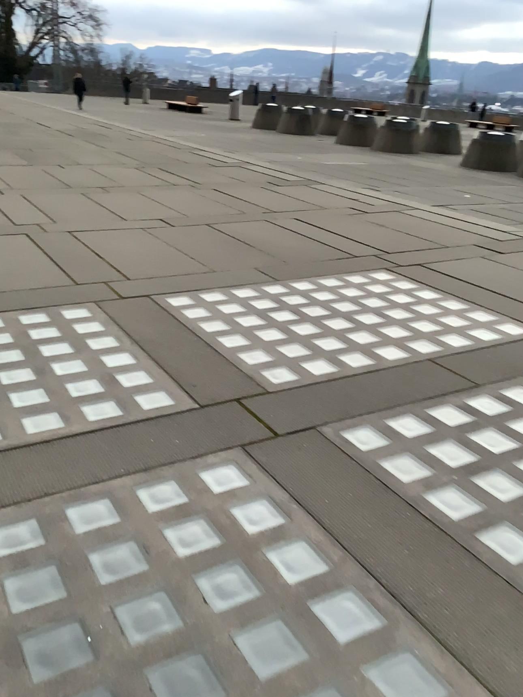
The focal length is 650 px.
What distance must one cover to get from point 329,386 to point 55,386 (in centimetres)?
142

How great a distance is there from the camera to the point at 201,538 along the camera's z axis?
2271mm

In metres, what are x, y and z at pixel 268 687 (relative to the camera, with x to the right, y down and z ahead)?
(0.02, 0.90, 1.72)

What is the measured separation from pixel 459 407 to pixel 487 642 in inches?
62.7

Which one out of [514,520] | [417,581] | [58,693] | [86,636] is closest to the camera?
[58,693]

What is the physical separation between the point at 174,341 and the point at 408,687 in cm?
254

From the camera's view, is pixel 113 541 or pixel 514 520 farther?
pixel 514 520

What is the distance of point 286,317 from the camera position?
444cm

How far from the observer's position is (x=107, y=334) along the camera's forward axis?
12.9 ft

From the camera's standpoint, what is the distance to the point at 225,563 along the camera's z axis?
2157 mm

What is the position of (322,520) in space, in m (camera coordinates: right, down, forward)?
(0.23, 0.64, 2.39)

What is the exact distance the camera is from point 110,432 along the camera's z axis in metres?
2.90

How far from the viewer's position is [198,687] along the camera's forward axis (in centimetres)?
171

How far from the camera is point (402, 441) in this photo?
2.99 meters

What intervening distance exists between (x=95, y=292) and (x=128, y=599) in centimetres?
302

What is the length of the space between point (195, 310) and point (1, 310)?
1262 mm

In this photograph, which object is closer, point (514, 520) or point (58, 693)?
point (58, 693)

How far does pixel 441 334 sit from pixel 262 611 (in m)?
2.73

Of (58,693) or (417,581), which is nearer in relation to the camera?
(58,693)

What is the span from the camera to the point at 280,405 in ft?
10.6

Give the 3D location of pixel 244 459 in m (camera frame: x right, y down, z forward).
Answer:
(-0.07, 0.47, 2.76)

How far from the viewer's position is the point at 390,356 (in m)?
3.90

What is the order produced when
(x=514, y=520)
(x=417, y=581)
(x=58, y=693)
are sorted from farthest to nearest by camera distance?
1. (x=514, y=520)
2. (x=417, y=581)
3. (x=58, y=693)
